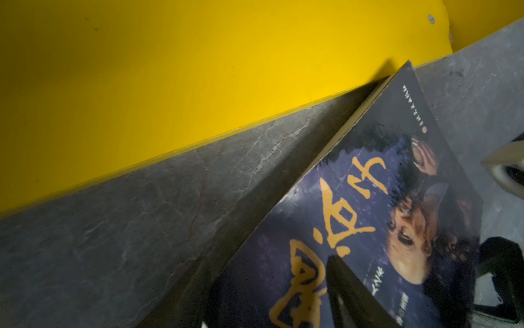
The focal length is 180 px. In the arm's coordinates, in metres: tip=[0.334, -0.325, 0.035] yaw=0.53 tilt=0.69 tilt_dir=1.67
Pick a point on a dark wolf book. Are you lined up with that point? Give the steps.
Dark wolf book: pixel (383, 204)
Spot straight below the gripper: (263, 268)
Gap right in the image ≈ 0.084 m
Gap up in the image ≈ 0.028 m
Image right, in the arm's axes = (cos(yaw), sin(yaw)) = (cos(0.53), sin(0.53)) = (0.863, 0.506)
Image up, in the arm's axes = (-sin(yaw), cos(yaw)) = (-0.506, 0.863)
Move = gap right · image right + gap up · image up = 0.084 · (0.863, 0.506) + 0.028 · (-0.506, 0.863) = (0.058, 0.067) m
Goal = tip + move = (0.334, -0.325) + (0.058, 0.067) = (0.392, -0.258) m
Distance to move = √(0.058² + 0.067²) = 0.089 m
Lined up (within 0.02 m)? 0.089 ≥ 0.02, so no
